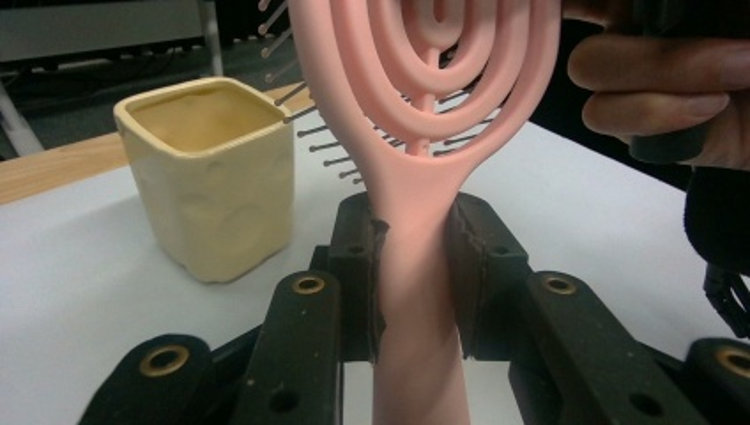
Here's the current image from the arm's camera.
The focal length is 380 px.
Q: If the robot grabbed the pink hairbrush when it meant to grab the square cream ceramic cup, did it err to the left or right?
(A) left
(B) right
A: (B)
Q: From the camera's viewpoint, would 'go right of the square cream ceramic cup' be a good hint for finding the pink hairbrush?
(A) no
(B) yes
A: (B)
